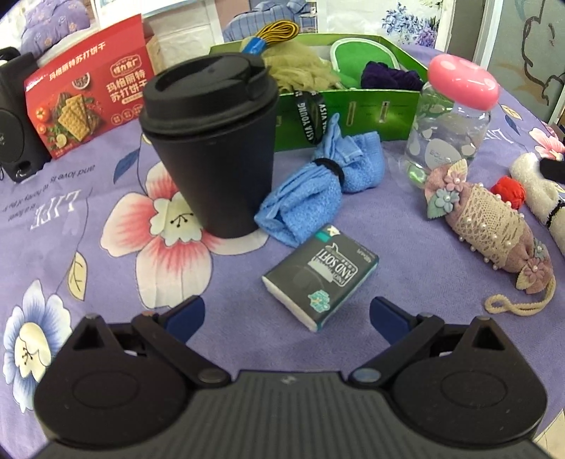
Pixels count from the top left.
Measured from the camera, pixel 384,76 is 9.1 inches away.
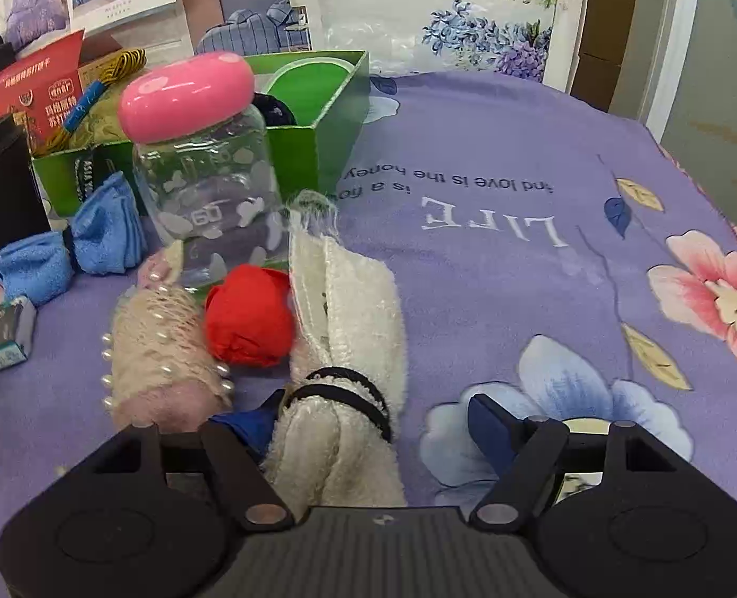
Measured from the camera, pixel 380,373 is 5.4 inches away.
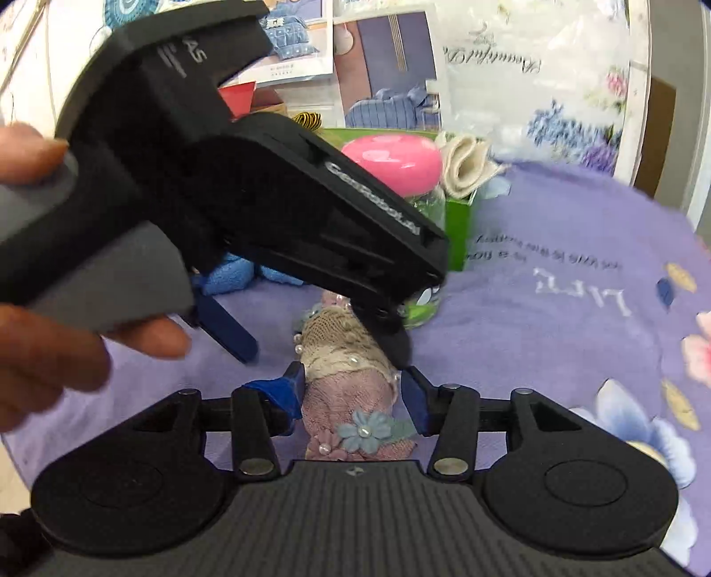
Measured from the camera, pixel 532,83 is 14.6 inches away.
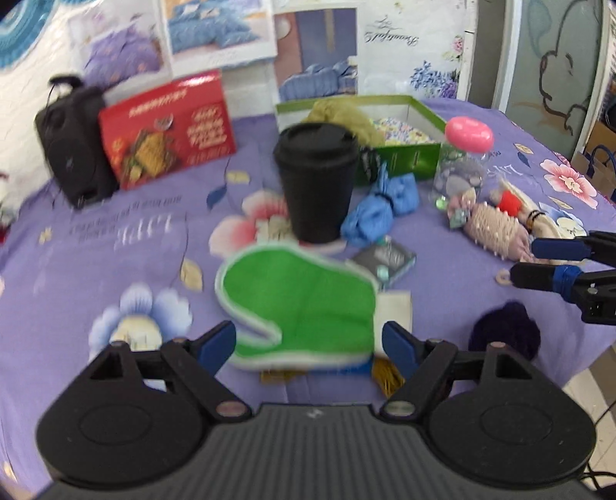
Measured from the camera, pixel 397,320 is 9.5 inches away.
